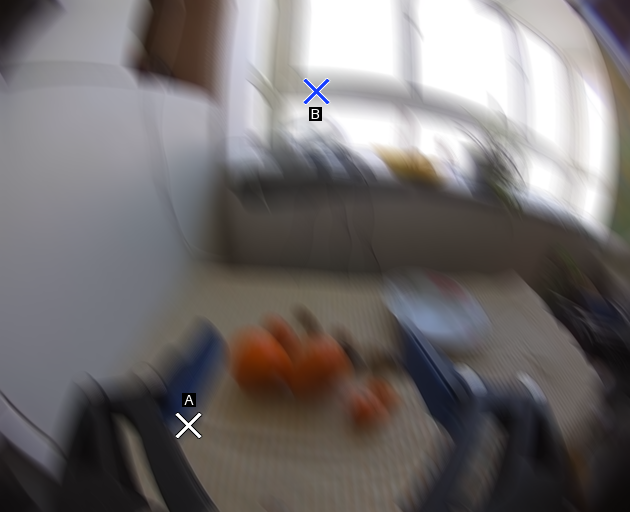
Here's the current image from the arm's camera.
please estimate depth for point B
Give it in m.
~1.041 m

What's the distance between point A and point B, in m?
~1.374 m

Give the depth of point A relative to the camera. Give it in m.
~0.195 m

